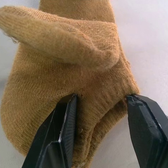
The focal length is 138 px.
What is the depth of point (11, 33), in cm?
7.4
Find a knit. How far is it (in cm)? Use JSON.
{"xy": [66, 69], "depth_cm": 9.7}
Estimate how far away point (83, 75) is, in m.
0.095
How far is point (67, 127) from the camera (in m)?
0.066
